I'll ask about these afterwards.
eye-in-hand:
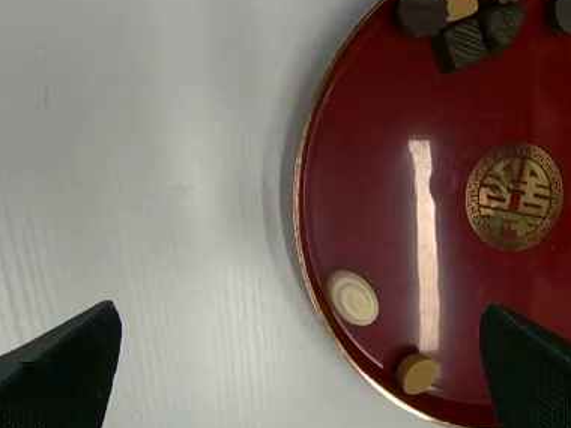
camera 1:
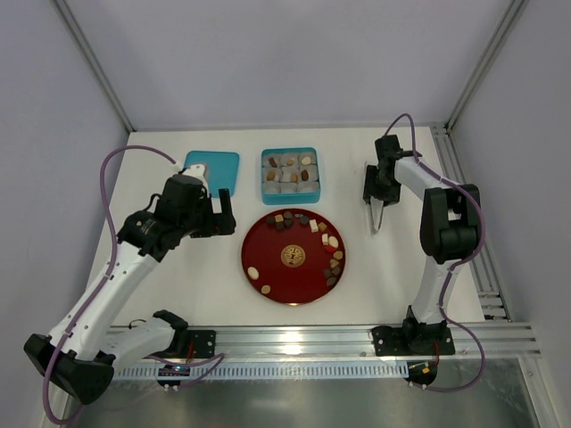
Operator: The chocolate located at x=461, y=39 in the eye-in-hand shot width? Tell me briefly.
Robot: 2.6 centimetres or so.
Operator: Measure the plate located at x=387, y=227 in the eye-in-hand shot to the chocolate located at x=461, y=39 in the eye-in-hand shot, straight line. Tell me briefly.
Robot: They're about 11.8 centimetres apart.
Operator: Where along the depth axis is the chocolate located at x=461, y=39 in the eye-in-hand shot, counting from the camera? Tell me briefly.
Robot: 34.3 centimetres or so.
